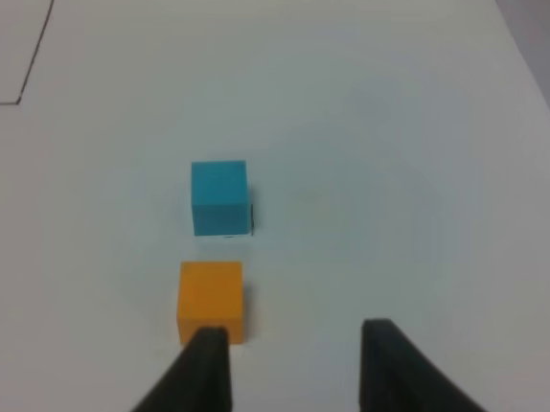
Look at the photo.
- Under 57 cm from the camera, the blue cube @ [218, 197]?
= Yes.
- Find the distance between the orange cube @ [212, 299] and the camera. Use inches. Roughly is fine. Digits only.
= 14
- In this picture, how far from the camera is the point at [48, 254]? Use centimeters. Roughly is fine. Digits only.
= 41
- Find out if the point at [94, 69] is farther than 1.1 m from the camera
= No.
